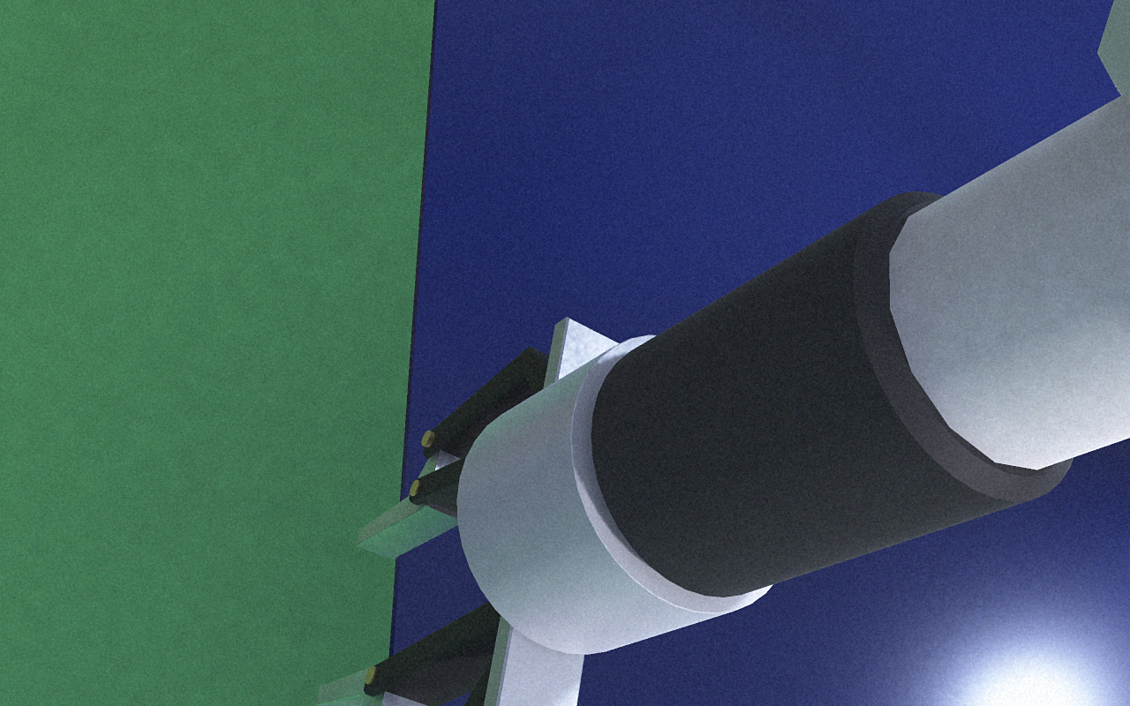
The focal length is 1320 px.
Is pixel column 683, row 403 nearer to the point the photo was taken from than pixel column 401, row 665? Write 1 for yes and 0 for no. 1
Is pixel column 539, row 382 further back in the scene than pixel column 845, row 356? Write 1 for yes and 0 for no. 1
Pixel column 848, row 497 — depth? Give it in cm. A rough figure will do. Just the number. 20
how far pixel column 683, row 403 from pixel column 147, row 418
Give it in cm. A rough figure will do. Just the number. 113
Which one is less deep in the scene, pixel column 1095, row 662 or pixel column 147, row 418? pixel column 1095, row 662
